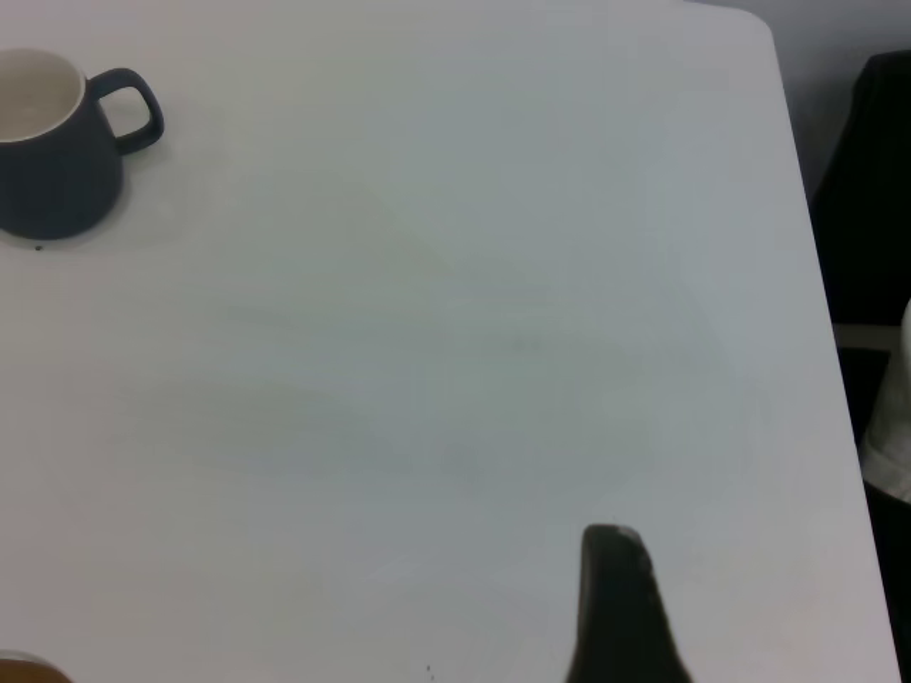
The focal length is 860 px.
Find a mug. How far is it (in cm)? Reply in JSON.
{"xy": [64, 143], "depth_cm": 48.8}
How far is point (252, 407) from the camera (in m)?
0.50
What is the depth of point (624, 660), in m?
0.09
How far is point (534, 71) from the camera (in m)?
0.66
